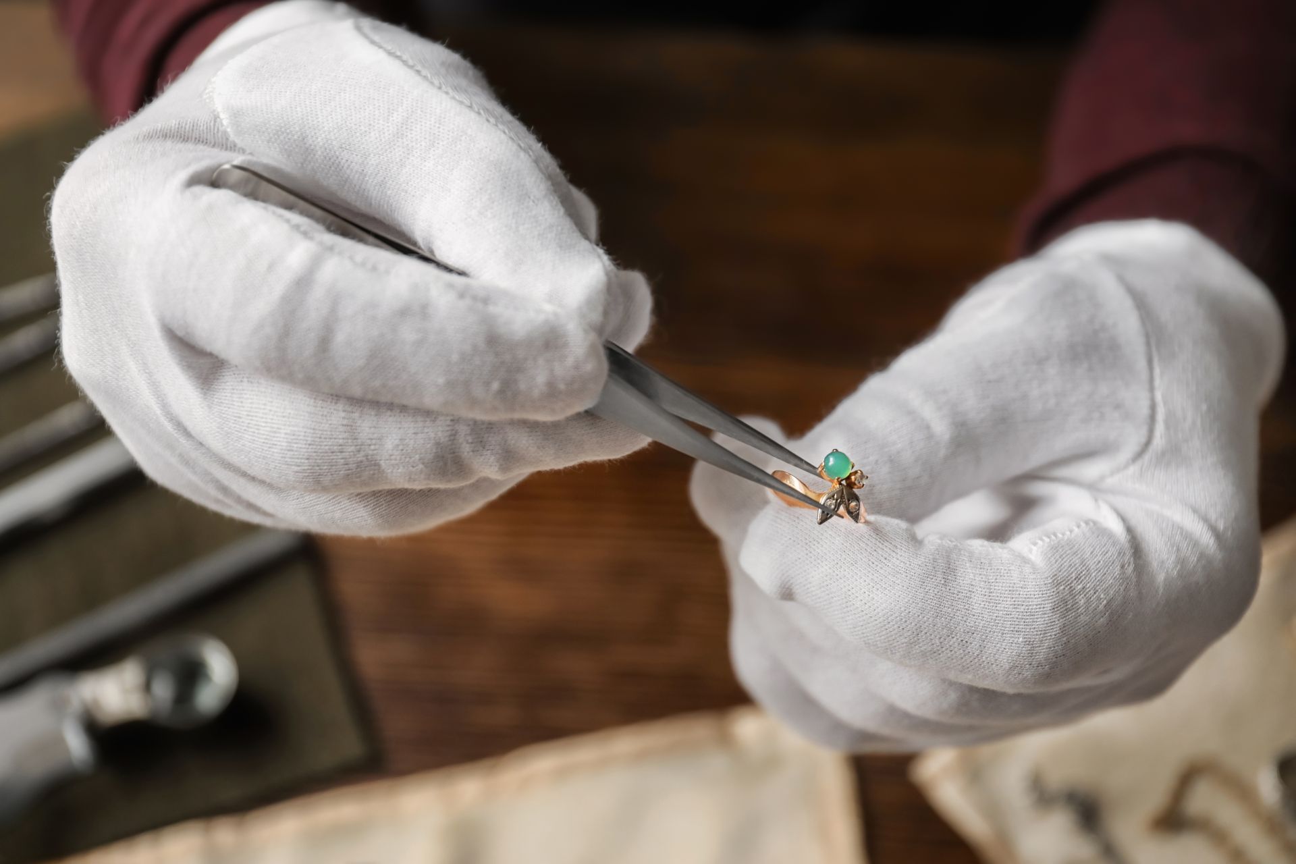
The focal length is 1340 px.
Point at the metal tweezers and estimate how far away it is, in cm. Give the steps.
Location: (626, 374)
Endpoints: (222, 167), (823, 509)
Size in pixels = √((823 − 222)² + (509 − 167)²) = 691 px
Real size ≈ 12.2 cm
Distance from the camera = focal length × real size ÷ size in pixels = 1340 × 12.2 ÷ 691 = 23.7 cm
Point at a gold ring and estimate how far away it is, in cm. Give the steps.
Location: (833, 495)
Endpoints: (774, 476), (860, 487)
Size in pixels = √((860 − 774)² + (487 − 476)²) = 87 px
Real size ≈ 1.6 cm
Distance from the camera = focal length × real size ÷ size in pixels = 1340 × 1.6 ÷ 87 = 24.6 cm
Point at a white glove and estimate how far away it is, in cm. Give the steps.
Location: (1019, 501)
Endpoints: (770, 709), (1267, 294)
Size in pixels = √((1267 − 770)² + (709 − 294)²) = 647 px
Real size ≈ 13.8 cm
Distance from the camera = focal length × real size ÷ size in pixels = 1340 × 13.8 ÷ 647 = 28.6 cm
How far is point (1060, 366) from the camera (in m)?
0.287
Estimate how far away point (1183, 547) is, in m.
0.277
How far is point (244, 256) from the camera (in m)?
0.222
